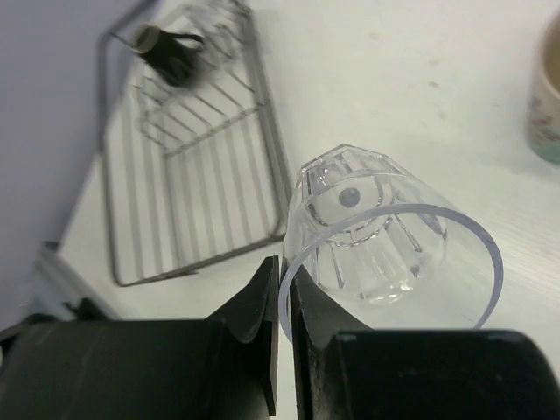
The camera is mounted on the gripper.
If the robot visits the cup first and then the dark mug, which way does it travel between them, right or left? left
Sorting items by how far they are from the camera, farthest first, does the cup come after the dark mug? yes
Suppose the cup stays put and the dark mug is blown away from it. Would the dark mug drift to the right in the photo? no
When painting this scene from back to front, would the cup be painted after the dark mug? yes
